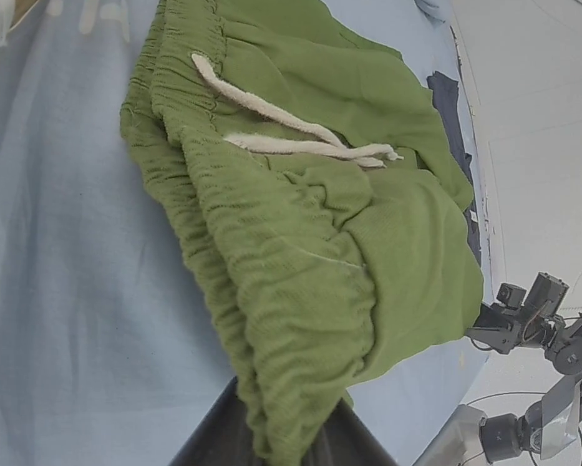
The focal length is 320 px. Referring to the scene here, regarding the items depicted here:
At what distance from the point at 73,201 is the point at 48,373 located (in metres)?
0.07

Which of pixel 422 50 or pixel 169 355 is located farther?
pixel 422 50

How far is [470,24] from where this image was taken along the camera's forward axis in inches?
38.36

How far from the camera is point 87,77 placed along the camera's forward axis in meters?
0.12

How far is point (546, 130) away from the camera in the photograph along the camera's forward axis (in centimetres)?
80.6

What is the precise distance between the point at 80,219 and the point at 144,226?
30 millimetres

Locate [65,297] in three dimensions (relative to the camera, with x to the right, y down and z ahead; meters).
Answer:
(-0.090, 0.028, 0.113)

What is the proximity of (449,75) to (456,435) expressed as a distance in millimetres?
852

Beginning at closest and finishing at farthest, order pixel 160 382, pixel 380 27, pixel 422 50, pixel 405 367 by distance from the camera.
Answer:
pixel 160 382 → pixel 405 367 → pixel 380 27 → pixel 422 50

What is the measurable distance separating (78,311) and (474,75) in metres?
1.26

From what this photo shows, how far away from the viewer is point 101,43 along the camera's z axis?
0.410 feet

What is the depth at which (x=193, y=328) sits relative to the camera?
0.522ft

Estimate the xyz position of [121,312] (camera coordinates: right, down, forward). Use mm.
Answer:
(-74, 36, 132)

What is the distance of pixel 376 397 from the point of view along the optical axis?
29.7 cm

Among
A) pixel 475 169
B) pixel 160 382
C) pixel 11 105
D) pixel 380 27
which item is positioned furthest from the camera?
pixel 475 169

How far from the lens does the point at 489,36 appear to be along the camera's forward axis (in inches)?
36.43

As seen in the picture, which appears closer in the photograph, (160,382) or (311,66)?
(160,382)

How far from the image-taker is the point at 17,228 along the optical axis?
0.10m

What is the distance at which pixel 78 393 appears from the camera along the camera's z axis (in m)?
0.11

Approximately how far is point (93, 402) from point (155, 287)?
2.30 inches

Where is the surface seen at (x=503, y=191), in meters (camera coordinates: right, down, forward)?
(0.660, -0.118, 0.893)

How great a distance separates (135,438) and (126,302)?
6.5 cm

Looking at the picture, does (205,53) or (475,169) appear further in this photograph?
(475,169)
